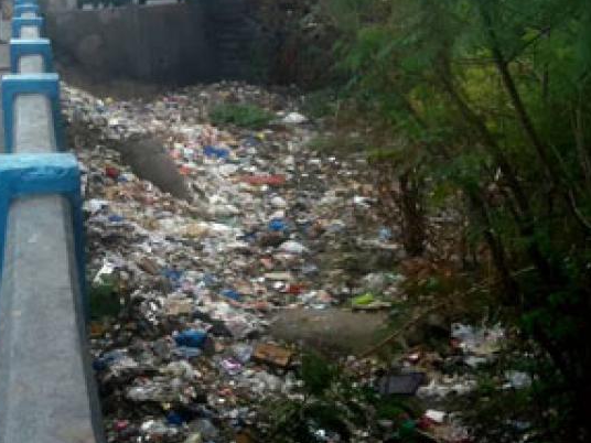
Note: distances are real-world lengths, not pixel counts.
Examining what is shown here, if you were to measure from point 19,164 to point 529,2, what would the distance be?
1696 mm

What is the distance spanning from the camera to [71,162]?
474 centimetres

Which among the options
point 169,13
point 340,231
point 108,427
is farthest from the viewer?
point 169,13

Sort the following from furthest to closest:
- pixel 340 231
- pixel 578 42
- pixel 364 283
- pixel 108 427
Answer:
1. pixel 340 231
2. pixel 364 283
3. pixel 108 427
4. pixel 578 42

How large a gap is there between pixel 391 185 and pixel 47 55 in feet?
8.25

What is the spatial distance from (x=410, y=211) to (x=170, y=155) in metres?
4.75

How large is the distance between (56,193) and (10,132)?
9.48ft

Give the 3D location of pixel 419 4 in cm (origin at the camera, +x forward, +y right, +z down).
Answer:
(470, 39, -69)

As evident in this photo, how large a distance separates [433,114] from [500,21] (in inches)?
41.0

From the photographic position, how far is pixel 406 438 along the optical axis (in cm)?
625

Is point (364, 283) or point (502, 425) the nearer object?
point (502, 425)

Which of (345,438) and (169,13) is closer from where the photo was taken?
(345,438)

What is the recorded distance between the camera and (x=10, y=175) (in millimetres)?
4669

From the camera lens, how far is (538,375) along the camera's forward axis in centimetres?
530

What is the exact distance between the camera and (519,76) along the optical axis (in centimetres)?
488

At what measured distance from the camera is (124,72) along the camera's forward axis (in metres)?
23.1

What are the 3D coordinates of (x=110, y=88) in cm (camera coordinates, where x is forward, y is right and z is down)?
(2231, -283, -205)

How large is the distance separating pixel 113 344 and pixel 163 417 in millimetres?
1007

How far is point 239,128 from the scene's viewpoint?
17.7m

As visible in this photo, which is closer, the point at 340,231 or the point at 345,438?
the point at 345,438

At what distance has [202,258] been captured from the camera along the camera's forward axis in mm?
9829

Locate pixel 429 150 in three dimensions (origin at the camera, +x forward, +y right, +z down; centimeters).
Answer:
(574, 52, -28)

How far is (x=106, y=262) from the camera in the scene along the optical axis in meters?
8.63
